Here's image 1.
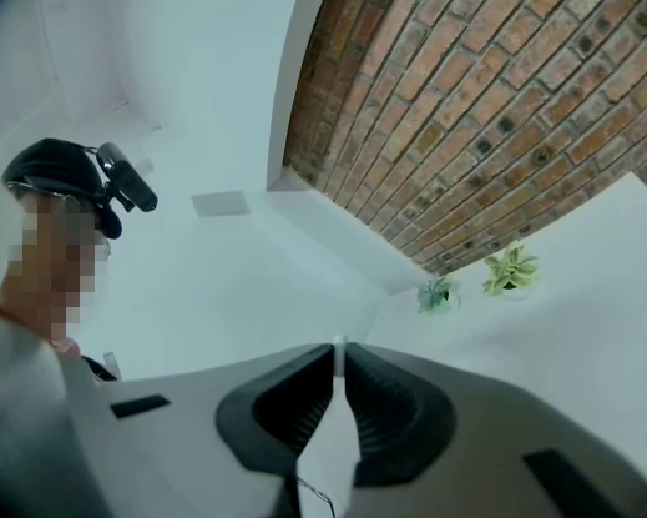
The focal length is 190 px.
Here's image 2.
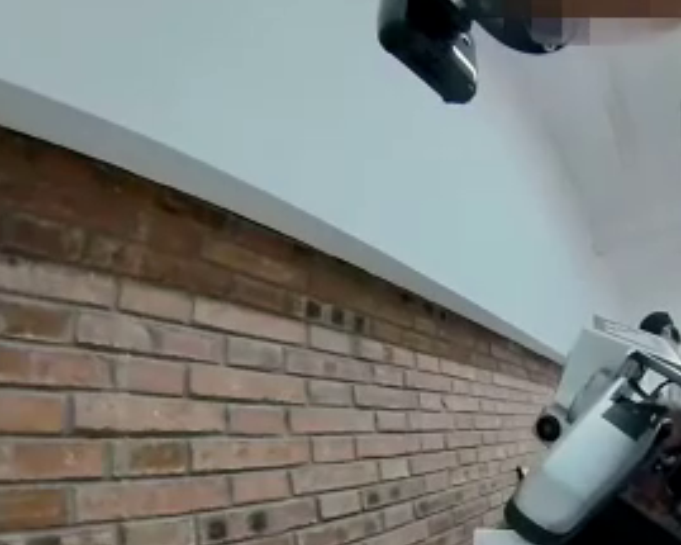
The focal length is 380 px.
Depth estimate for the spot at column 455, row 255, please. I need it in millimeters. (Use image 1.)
619 mm from the camera.

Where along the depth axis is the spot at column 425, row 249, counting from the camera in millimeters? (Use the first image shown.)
Estimated at 685 mm.

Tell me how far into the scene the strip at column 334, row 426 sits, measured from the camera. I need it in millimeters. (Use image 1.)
438 mm from the camera.

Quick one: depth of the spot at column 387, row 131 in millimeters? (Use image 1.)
Estimated at 455 mm.

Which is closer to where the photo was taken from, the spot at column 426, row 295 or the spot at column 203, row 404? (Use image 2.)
Going with the spot at column 203, row 404.

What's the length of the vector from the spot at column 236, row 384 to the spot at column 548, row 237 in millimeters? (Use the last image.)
Roughly 1778 mm in a straight line.

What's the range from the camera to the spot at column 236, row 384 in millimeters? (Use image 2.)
Roughly 691 mm from the viewpoint.

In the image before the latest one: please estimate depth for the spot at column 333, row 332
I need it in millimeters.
Close to 735 mm.

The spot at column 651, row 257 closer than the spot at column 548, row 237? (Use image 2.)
no

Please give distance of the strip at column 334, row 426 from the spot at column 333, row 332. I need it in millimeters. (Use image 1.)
That's roughly 347 mm.

